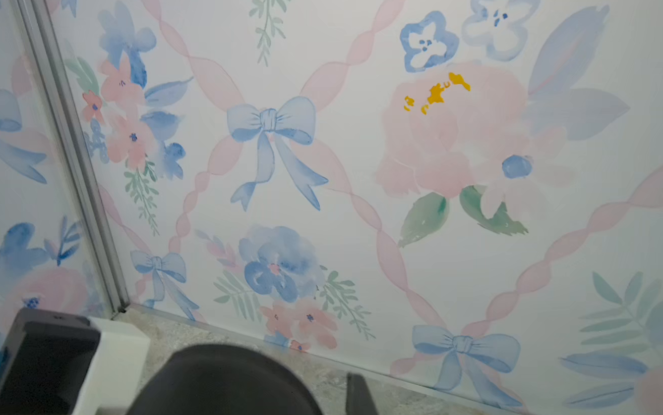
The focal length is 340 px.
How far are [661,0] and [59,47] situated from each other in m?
0.809

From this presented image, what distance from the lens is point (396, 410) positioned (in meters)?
0.501

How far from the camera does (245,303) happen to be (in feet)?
2.043

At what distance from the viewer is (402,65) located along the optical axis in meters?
0.403

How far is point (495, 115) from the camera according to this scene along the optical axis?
39.2 cm

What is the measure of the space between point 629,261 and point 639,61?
206 mm

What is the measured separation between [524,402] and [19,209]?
2.781ft

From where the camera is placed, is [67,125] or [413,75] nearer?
[413,75]

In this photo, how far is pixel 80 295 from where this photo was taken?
0.669 meters

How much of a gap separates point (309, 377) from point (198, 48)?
498mm

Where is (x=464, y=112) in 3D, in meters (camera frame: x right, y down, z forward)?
(0.155, -0.105, 0.401)

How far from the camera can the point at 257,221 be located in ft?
1.813

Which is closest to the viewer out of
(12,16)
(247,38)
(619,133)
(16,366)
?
(16,366)

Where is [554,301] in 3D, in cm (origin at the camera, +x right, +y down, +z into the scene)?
(28.6, 11.2, 44.5)

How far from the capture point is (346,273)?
531 millimetres

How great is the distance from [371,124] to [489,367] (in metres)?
0.371

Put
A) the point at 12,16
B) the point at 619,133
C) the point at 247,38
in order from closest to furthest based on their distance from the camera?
1. the point at 619,133
2. the point at 247,38
3. the point at 12,16

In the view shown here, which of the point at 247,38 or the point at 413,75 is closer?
the point at 413,75

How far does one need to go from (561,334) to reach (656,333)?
0.315 ft

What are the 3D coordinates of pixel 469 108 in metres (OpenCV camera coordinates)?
(0.160, -0.109, 0.398)

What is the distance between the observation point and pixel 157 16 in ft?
1.586

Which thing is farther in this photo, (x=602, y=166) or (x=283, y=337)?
(x=283, y=337)

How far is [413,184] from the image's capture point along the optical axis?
0.450m
